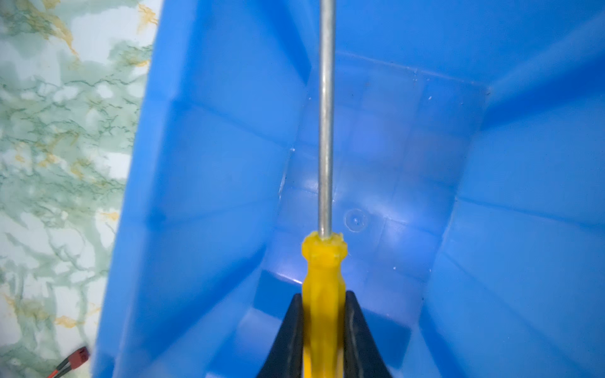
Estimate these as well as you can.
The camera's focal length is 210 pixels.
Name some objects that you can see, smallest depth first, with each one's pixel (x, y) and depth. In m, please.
- blue plastic bin: [469, 203], 0.137 m
- red cable connector: [81, 356], 0.207 m

